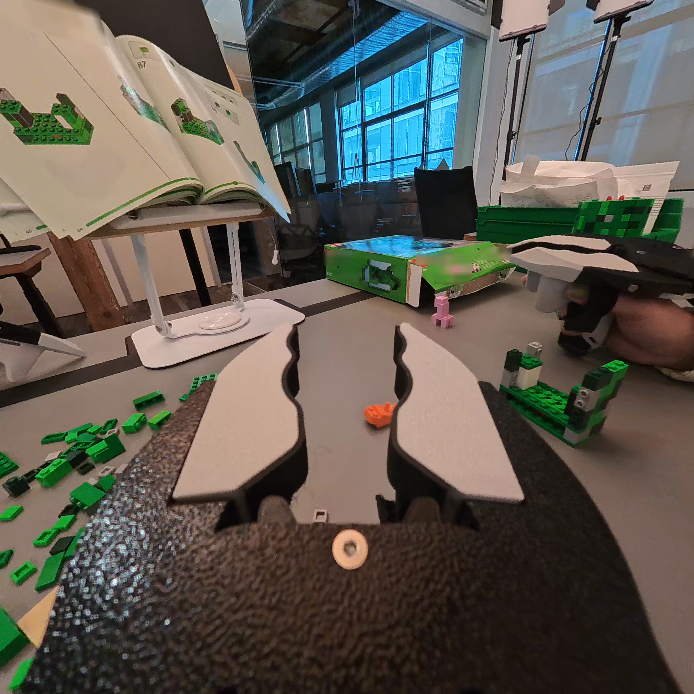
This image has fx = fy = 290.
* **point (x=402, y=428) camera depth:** 3.0in.
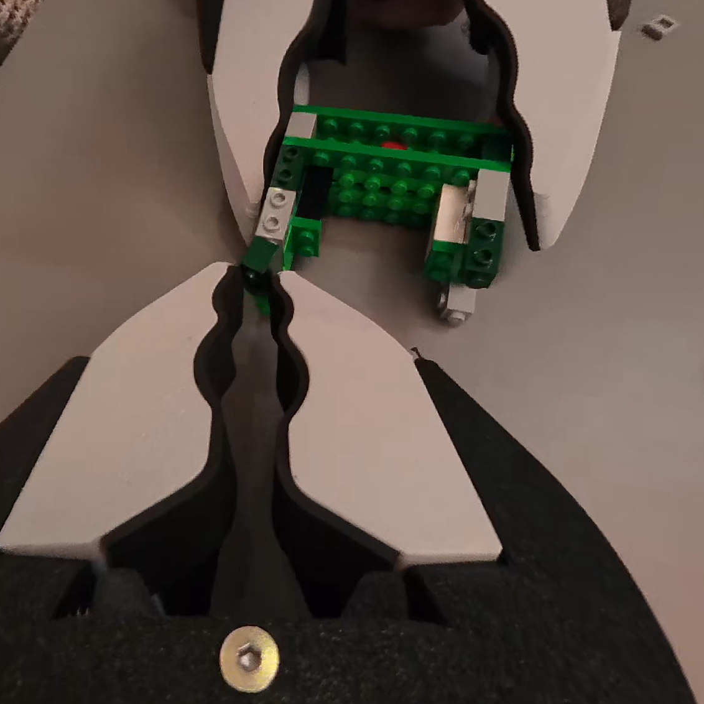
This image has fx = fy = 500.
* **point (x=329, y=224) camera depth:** 6.9in.
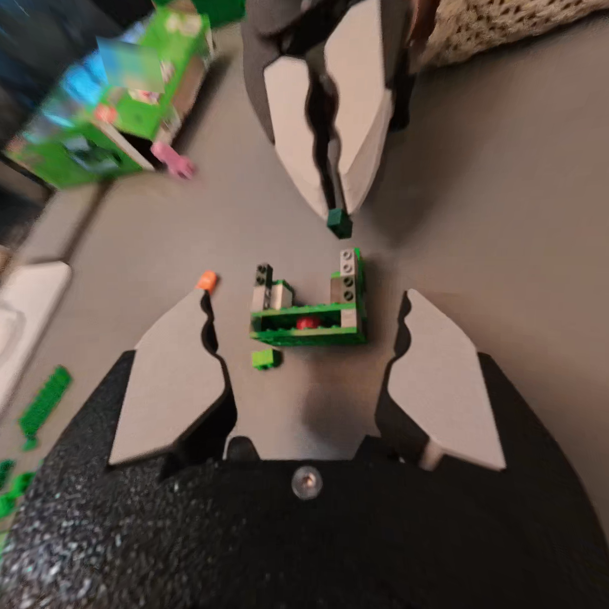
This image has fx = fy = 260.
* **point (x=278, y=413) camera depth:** 6.4in.
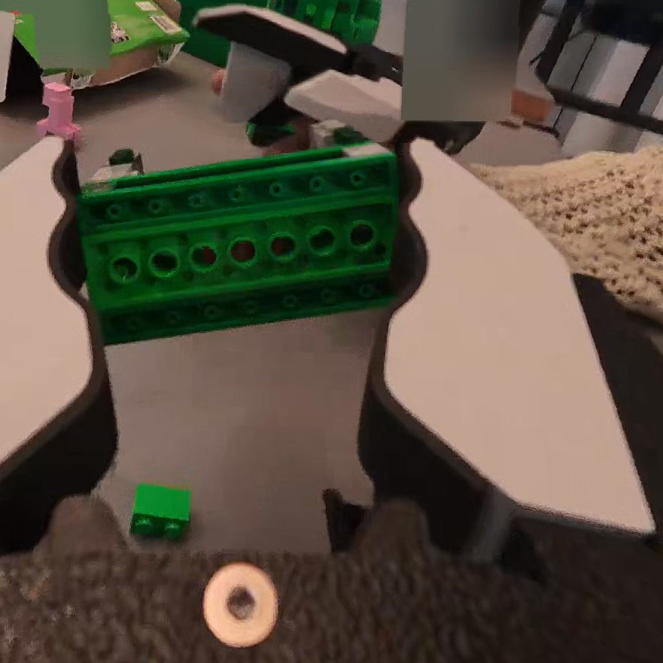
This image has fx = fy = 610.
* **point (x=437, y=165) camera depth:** 4.5in.
